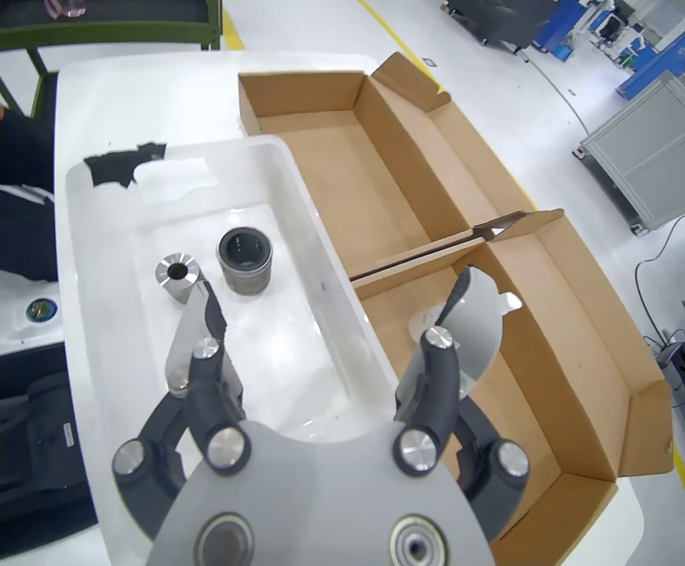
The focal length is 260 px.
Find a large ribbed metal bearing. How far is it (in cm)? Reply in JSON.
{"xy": [243, 250], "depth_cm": 26.5}
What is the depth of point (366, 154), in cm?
42.9
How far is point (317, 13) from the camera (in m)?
1.811
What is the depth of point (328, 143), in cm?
41.7
